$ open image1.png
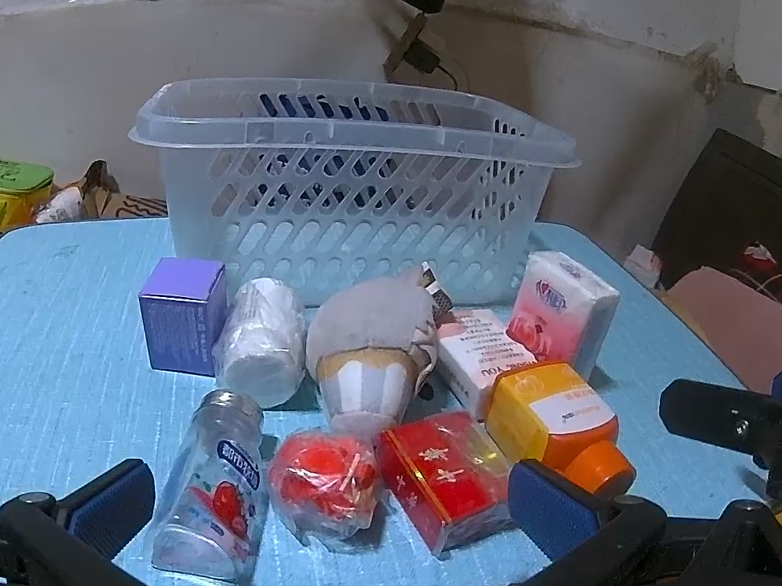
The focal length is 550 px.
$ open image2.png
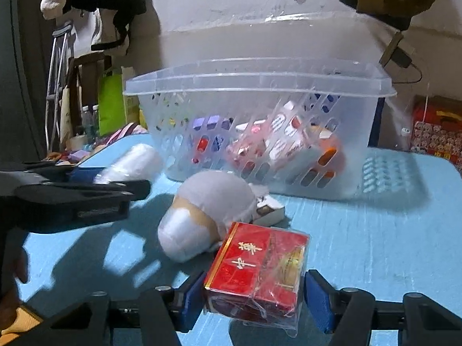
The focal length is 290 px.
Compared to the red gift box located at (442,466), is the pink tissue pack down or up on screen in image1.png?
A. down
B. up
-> B
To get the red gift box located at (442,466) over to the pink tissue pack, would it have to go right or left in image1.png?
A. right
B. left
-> A
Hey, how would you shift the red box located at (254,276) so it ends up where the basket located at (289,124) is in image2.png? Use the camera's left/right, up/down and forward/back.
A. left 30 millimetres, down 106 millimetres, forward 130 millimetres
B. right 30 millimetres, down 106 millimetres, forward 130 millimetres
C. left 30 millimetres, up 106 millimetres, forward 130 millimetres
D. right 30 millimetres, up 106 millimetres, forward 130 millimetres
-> D
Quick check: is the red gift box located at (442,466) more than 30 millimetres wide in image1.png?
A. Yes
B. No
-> A
